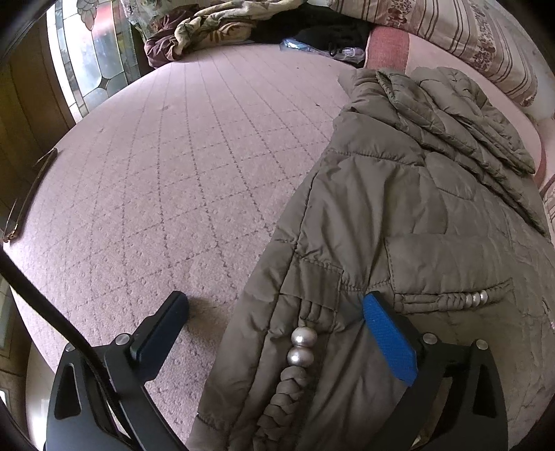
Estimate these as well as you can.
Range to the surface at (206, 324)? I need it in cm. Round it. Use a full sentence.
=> The distance from the camera to the surface at (206, 324) is 11 centimetres.
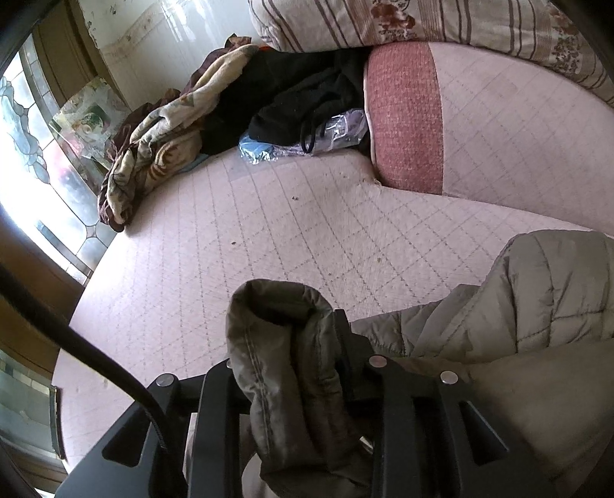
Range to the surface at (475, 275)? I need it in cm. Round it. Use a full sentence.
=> The distance from the camera to the surface at (475, 275) is 20 centimetres.
